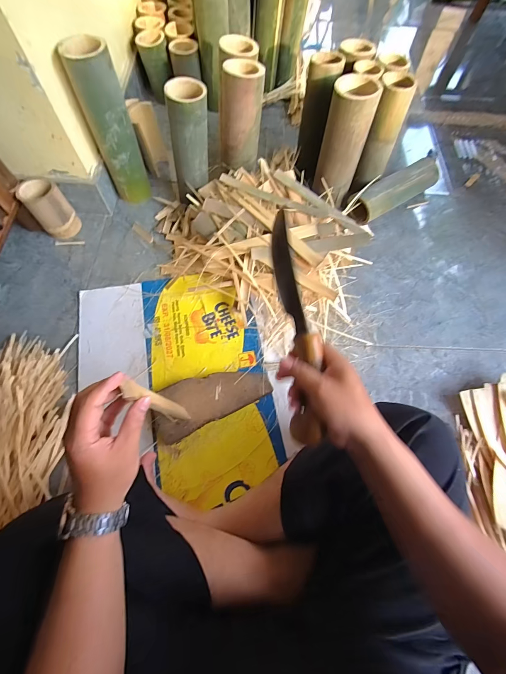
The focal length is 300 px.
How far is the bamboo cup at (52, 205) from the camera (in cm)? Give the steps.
Edge pixels: (25, 180), (73, 238)
Physical size ~ 18.6 cm
Apparent size = sqrt((73 - 25)**2 + (238 - 180)**2) = 75 px
Depth = focal length * physical size / apparent size = 300 * 18.6 / 75 = 74.4 cm
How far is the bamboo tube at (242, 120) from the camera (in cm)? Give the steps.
Edge pixels: (241, 58), (236, 168)
Physical size ~ 26.9 cm
Apparent size = sqrt((241 - 236)**2 + (168 - 58)**2) = 110 px
Depth = focal length * physical size / apparent size = 300 * 26.9 / 110 = 73.4 cm
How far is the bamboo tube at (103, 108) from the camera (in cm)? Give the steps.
Edge pixels: (75, 35), (144, 201)
Physical size ~ 43.0 cm
Apparent size = sqrt((144 - 75)**2 + (201 - 35)**2) = 180 px
Depth = focal length * physical size / apparent size = 300 * 43.0 / 180 = 71.7 cm
